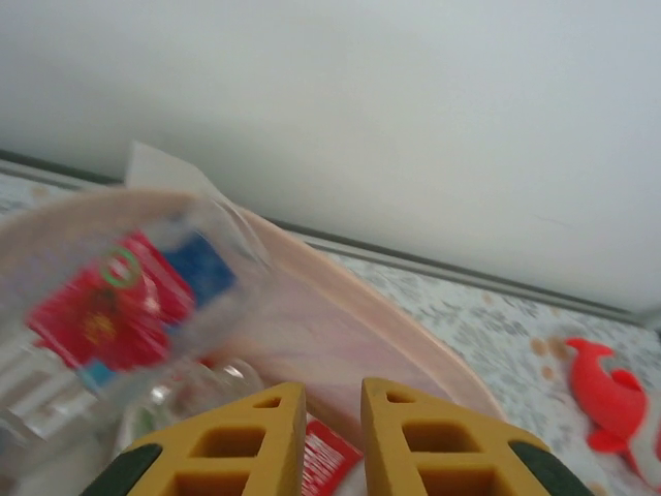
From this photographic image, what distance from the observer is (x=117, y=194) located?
0.538 feet

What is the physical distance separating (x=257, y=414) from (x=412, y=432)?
2.8 cm

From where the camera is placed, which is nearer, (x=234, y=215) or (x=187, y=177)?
(x=234, y=215)

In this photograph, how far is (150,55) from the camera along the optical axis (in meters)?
0.383

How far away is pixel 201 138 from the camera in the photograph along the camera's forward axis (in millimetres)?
467

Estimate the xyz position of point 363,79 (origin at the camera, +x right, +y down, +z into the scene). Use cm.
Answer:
(3.6, -16.4, 39.4)

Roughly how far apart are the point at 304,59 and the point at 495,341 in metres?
0.462

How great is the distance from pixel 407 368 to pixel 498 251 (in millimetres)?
499

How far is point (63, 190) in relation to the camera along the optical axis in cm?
46.6

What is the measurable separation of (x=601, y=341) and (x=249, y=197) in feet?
2.038

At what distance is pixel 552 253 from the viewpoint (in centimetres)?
63.6

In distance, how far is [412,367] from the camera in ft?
0.636

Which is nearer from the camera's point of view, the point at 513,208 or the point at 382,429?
the point at 382,429

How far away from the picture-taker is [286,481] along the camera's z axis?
6.1cm

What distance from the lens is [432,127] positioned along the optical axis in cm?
44.0

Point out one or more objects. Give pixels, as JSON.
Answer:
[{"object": "bin", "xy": [341, 310]}]

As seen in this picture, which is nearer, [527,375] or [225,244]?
[225,244]

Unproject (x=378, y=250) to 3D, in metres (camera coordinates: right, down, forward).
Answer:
(0.082, 0.004, 0.641)
